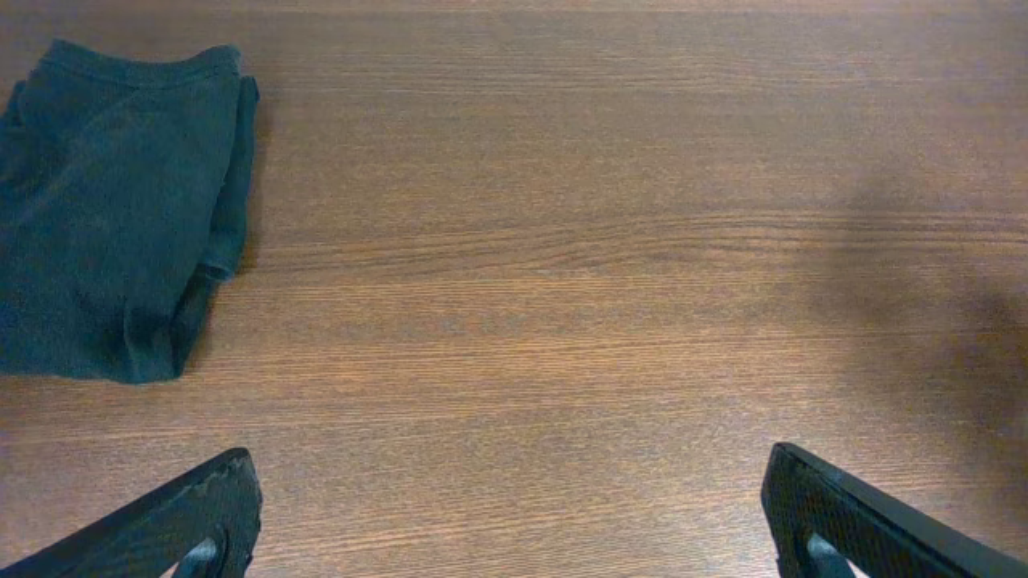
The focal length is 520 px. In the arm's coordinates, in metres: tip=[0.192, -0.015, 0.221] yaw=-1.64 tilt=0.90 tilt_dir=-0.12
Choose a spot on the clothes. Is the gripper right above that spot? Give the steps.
Clothes: at (119, 225)
Going straight down, the gripper lands at: (486, 518)
Offset right in the picture ≈ -0.235 m
Offset up in the picture ≈ 0.163 m
Picture right, in the arm's axes = (cos(yaw), sin(yaw)) = (cos(-1.64), sin(-1.64)) = (-0.069, -0.998)
Picture up, in the arm's axes = (-sin(yaw), cos(yaw)) = (0.998, -0.069)
Move = offset right × picture right + offset up × picture up = -0.235 × (-0.069, -0.998) + 0.163 × (0.998, -0.069) = (0.179, 0.223) m
Goal = tip + move = (0.192, -0.015) + (0.179, 0.223) = (0.371, 0.208) m
Length of the move = √(0.179² + 0.223²) = 0.286 m
Lined up (within 0.02 m)? 0.286 ≥ 0.02, so no
